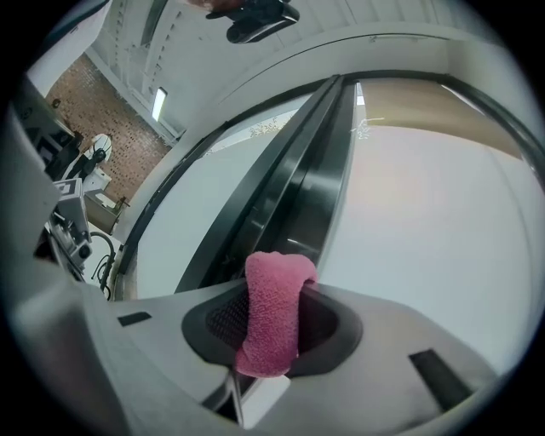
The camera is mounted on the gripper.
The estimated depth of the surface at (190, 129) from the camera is 7.2 ft.
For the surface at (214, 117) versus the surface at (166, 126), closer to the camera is the surface at (214, 117).
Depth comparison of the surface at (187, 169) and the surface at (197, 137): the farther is the surface at (197, 137).
